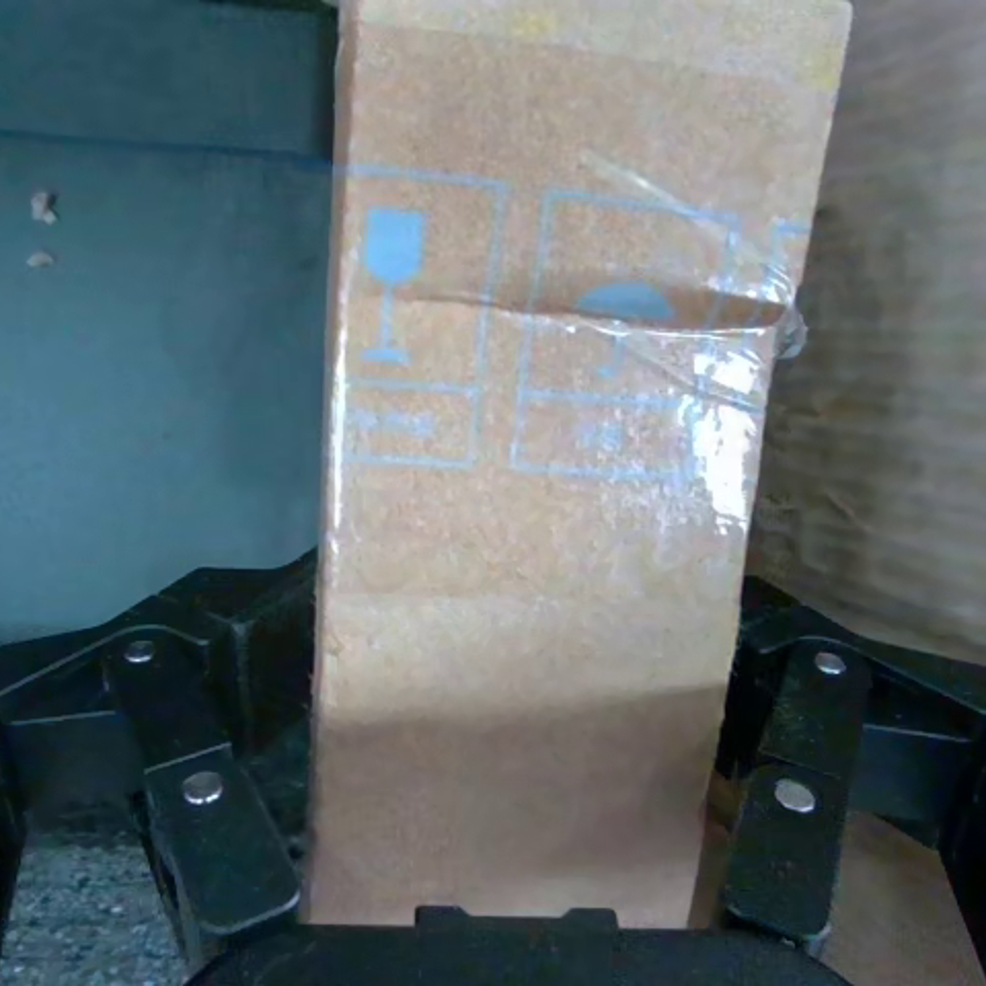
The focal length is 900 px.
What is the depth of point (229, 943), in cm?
7.3
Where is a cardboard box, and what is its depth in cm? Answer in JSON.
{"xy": [578, 142], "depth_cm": 10.1}
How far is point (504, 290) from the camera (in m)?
0.103
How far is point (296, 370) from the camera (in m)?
0.282
